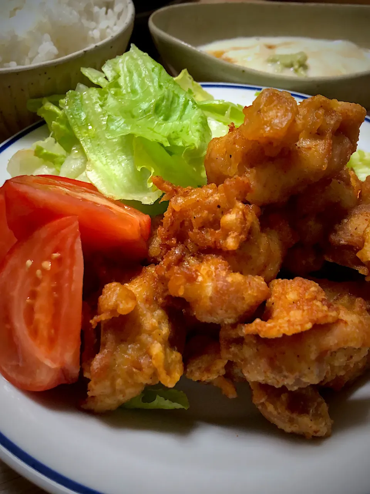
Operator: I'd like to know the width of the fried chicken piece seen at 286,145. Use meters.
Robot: 0.040 m
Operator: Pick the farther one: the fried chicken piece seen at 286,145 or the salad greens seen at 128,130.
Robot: the salad greens
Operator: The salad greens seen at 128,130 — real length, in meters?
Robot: 0.116 m
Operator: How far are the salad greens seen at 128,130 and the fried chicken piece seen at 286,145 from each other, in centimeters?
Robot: 10.2 cm
